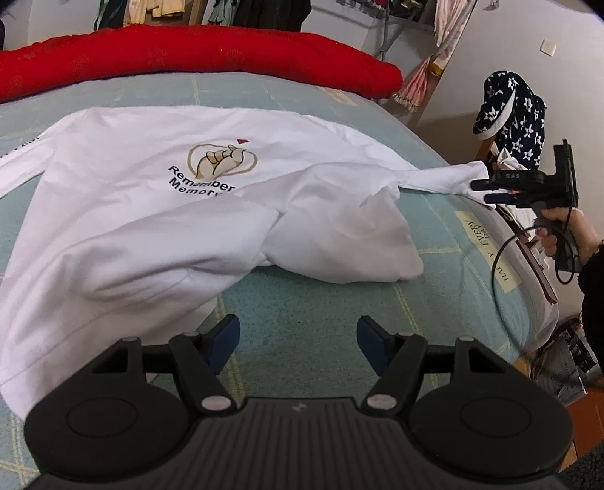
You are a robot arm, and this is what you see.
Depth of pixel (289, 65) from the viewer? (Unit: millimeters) Looks like 632 mm.
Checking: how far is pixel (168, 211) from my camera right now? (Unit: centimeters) 14.4 cm, roughly.
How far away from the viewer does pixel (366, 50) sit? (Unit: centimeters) About 204.4 cm.
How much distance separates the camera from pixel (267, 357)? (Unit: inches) Approximately 6.5 in.
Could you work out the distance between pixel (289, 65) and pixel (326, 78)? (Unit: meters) Just about 0.123 m.
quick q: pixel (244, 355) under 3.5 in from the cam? no
